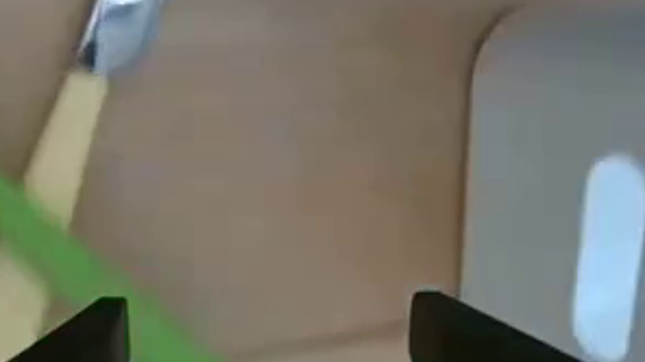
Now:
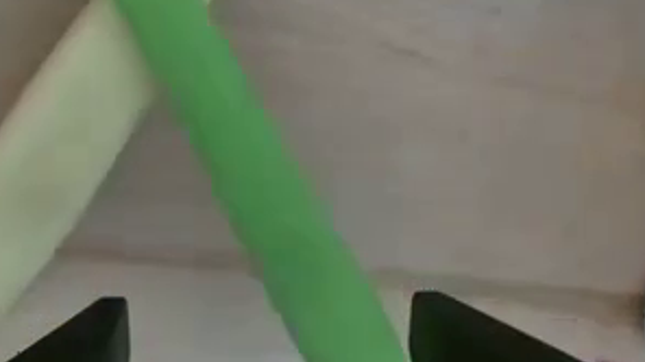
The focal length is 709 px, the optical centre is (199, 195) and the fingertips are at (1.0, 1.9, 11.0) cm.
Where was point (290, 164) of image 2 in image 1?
[142, 310]
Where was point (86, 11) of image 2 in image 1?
out of view
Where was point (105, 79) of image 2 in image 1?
[22, 295]
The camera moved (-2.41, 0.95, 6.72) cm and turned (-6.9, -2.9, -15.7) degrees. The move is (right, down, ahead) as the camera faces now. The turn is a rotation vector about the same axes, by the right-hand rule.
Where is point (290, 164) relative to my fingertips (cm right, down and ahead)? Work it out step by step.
Same point in image 1: (142, 310)
Lens distortion: small
With the camera's turn undone = (142, 310) rotated by (6.9, 2.9, 15.7) degrees = (161, 210)
Parallax in x = 161 - 290 = -129 px
Pixels from centre = 161 - 199 = -38 px
Depth = (focal length * move right - pixels from centre * move ahead) / parallax = (709 * (-2.41) - (-38) * 6.72) / (-129) = (-1708.69 - (-255.36)) / (-129) = -1453.33 / (-129) = 11.3 cm
Right of the camera = (x - centre x) * depth / focal length = (290 - 199) * 11.3 / 709 = 1.5 cm
Down from the camera = (y - centre y) * depth / focal length = (164 - 195) * 11.3 / 709 = -0.5 cm
Offset = (right, down, depth) - fingertips = (1.5, -0.5, 11.3) - (1.0, 1.9, 11.0) = (0.5, -2.4, 0.3) cm
Is that point where the fingertips would close? no
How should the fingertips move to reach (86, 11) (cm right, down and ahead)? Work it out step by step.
Same point in image 1: out of view, so can't triangulate
Depth ~ 11.0 cm
Right of the camera = (x - centre x) * depth / focal length = (86 - 199) * 11.0 / 709 = -1.8 cm
Down from the camera = (y - centre y) * depth / focal length = (11 - 195) * 11.0 / 709 = -2.9 cm
Offset = (right, down, depth) - fingertips = (-1.8, -2.9, 11.0) - (1.0, 1.9, 11.0) = (-2.8, -4.8, 0.0) cm
Is that point where the fingertips would close? no
